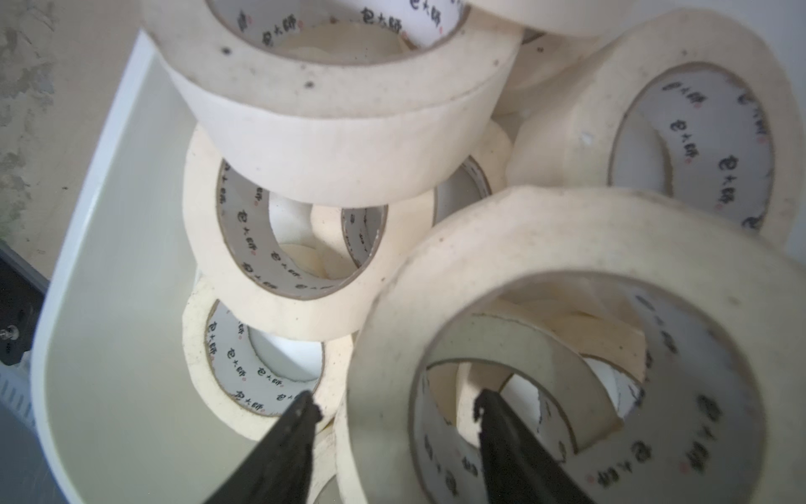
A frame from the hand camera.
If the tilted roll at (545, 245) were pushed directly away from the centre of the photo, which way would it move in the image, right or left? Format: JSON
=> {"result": "right"}
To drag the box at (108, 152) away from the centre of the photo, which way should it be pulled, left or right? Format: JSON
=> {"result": "left"}
